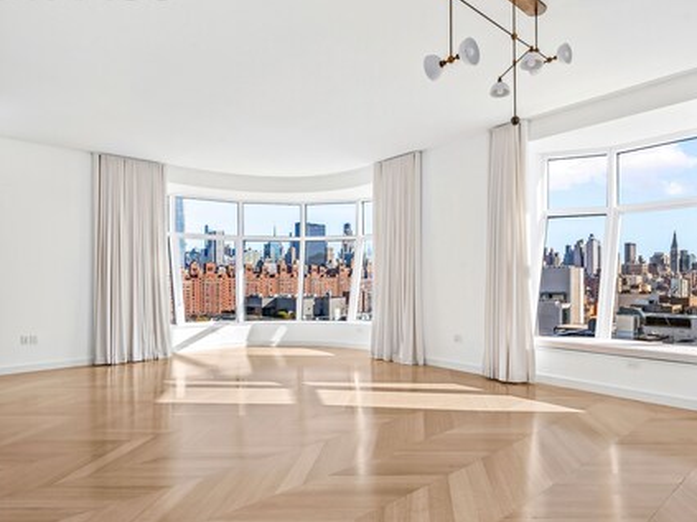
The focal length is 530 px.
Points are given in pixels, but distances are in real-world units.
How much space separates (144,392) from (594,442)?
3979mm

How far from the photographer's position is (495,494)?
8.15 ft

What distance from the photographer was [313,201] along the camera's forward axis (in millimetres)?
8859

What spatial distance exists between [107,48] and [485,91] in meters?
2.91

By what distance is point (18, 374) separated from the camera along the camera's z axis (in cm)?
631

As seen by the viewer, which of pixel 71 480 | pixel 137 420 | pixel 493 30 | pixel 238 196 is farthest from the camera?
pixel 238 196

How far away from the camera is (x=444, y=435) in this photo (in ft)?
11.4

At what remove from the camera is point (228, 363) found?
6899 mm

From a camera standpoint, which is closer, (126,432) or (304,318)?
(126,432)

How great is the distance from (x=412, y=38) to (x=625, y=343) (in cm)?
338

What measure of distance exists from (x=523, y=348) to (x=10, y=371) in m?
5.69

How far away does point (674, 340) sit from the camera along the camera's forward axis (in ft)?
14.9

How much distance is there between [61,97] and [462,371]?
4777 millimetres

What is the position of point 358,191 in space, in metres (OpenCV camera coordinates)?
(0.18, -1.06, 8.21)

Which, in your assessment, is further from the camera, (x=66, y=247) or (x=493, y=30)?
(x=66, y=247)

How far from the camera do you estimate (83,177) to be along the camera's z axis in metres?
7.00

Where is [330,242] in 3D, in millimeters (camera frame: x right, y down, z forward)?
(-269, -287, 8793)

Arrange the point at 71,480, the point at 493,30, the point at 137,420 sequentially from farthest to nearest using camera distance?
the point at 137,420
the point at 493,30
the point at 71,480

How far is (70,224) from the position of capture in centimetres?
687

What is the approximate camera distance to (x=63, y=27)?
365cm

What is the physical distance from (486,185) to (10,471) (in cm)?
476

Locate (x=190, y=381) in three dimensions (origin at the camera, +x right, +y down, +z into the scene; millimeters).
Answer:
(-1629, 1267, 5679)

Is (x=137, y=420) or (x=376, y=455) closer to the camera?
(x=376, y=455)
